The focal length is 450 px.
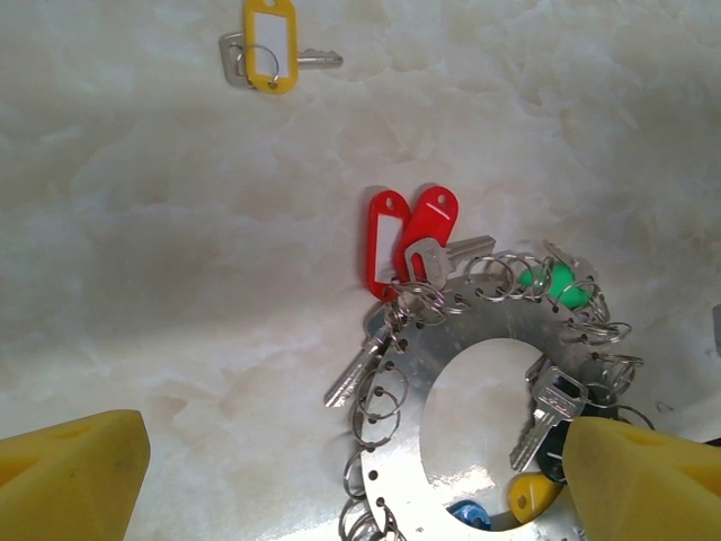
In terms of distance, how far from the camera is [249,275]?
0.590 feet

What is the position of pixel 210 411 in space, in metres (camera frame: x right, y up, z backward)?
(-0.055, -0.053, -0.170)

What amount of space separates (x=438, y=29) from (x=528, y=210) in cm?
10.1

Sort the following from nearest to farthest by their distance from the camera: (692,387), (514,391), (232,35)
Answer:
1. (232,35)
2. (514,391)
3. (692,387)

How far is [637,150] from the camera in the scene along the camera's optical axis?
25.6cm

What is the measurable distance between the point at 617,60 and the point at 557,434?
0.22m

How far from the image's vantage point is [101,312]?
0.530 ft

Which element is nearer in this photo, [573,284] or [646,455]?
[646,455]

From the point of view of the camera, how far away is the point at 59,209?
16.0cm

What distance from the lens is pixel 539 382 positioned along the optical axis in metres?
0.22

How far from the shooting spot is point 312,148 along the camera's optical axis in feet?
0.63

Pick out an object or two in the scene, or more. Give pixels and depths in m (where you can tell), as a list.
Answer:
- yellow tag [268, 43]: 0.189 m
- keyring [407, 413]

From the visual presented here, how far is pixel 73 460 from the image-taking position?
0.07m

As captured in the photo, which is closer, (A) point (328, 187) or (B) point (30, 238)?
(B) point (30, 238)

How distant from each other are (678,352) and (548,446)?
108 mm

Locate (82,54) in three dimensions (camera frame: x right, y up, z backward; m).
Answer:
(-0.103, 0.084, -0.167)

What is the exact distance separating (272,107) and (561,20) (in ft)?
0.58

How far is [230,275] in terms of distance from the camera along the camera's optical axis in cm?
17.7
